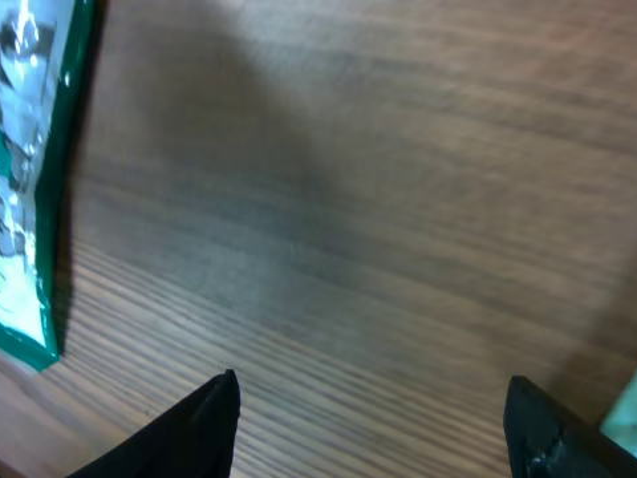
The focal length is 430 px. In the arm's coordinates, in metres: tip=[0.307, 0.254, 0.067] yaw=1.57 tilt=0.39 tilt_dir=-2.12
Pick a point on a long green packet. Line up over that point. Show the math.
Long green packet: at (20, 39)
Going straight down, the gripper lands at: (439, 284)
Offset right in the picture: about -0.193 m
Offset up in the picture: about 0.099 m
Picture right, in the arm's axes = (cos(yaw), sin(yaw)) = (cos(1.57), sin(1.57)) = (0.001, 1.000)
Picture up, in the arm's axes = (-sin(yaw), cos(yaw)) = (-1.000, 0.001)
Move = offset right * picture right + offset up * picture up = -0.193 * (0.001, 1.000) + 0.099 * (-1.000, 0.001) = (-0.099, -0.193) m
Goal = tip + move = (0.307, 0.254) + (-0.099, -0.193) = (0.208, 0.061) m
Length of the move = sqrt((-0.099)^2 + (-0.193)^2) = 0.217 m
Lined up before the move (within 0.02 m)? 0.217 >= 0.02, so no
